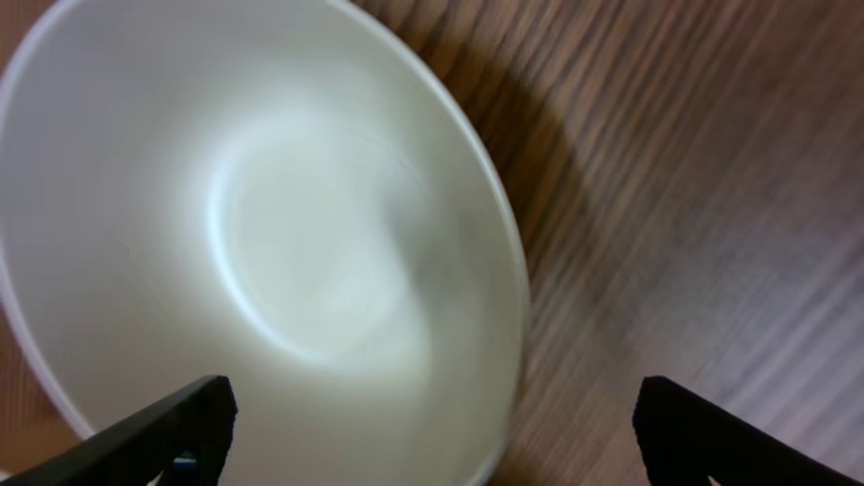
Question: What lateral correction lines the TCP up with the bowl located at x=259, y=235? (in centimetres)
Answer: left: 7.7

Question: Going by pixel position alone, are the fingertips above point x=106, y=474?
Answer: yes

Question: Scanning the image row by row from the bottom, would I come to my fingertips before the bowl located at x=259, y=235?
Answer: yes

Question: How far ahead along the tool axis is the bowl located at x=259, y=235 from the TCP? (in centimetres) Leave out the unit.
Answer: 10.8

